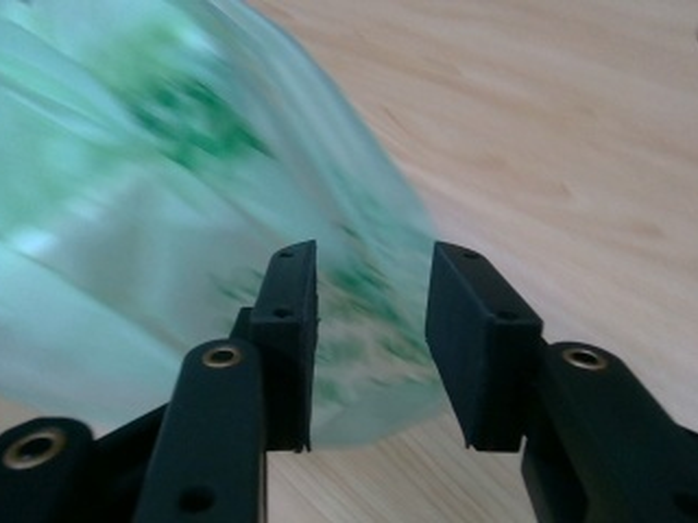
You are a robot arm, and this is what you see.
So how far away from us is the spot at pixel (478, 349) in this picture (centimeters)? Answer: 7.6 centimeters
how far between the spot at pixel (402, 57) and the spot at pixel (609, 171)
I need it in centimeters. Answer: 17.5 centimeters
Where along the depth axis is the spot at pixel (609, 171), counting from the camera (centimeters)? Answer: 27.5 centimeters
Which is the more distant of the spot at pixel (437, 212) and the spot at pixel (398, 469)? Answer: the spot at pixel (437, 212)
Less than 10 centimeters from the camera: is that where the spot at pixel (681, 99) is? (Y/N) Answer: N
